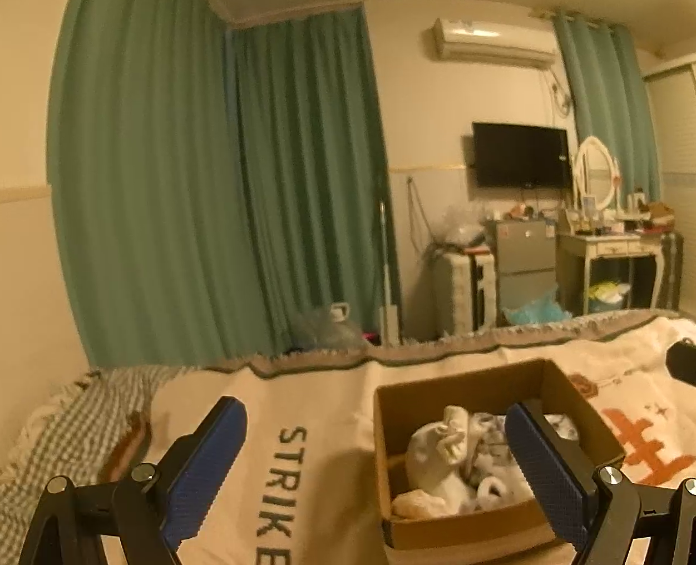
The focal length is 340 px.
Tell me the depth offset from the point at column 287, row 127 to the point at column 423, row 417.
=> -1.73 m
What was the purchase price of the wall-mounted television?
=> The price of the television cannot be determined from the photograph.
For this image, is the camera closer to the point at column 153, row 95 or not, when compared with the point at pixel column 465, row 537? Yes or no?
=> no
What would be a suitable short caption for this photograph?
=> Robotic gripper at work in a bedroom
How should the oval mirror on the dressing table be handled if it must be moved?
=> Carefully, supporting its frame and base
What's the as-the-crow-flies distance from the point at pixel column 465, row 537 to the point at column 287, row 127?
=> 2.33 m
